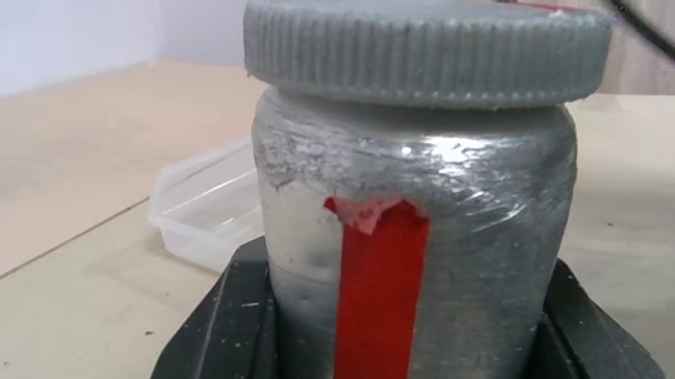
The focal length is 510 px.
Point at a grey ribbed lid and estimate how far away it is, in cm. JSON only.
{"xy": [426, 41], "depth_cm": 5.3}
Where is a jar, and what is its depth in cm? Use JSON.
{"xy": [463, 293], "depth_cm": 6.0}
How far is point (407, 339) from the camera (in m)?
0.061
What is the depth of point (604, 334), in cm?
6.6
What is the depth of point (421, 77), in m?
0.054
